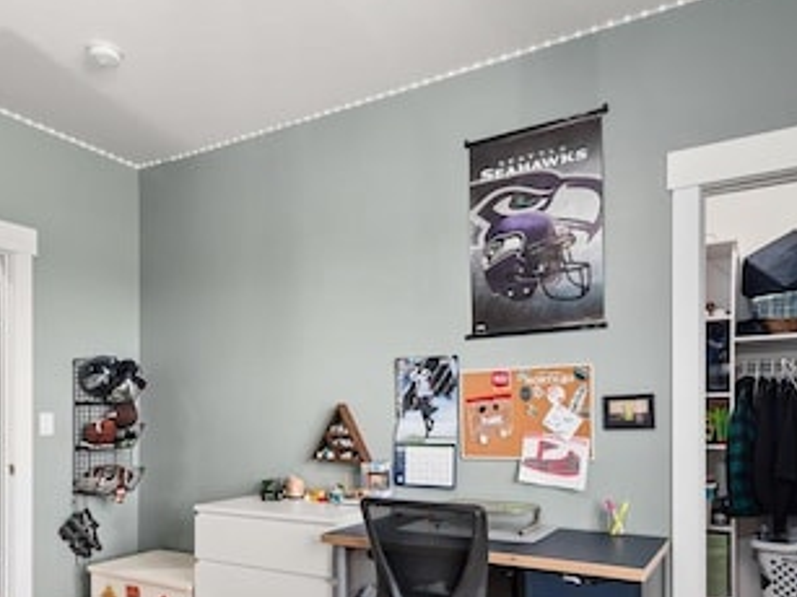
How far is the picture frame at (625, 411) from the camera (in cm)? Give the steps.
Edges: (601, 411), (655, 411)
True size: about 21.1 cm
Apparent size = 655 - 601 = 54 px
Focal length: about 670 px
Depth = focal length * true size / apparent size = 670 * 21.1 / 54 = 261.8 cm
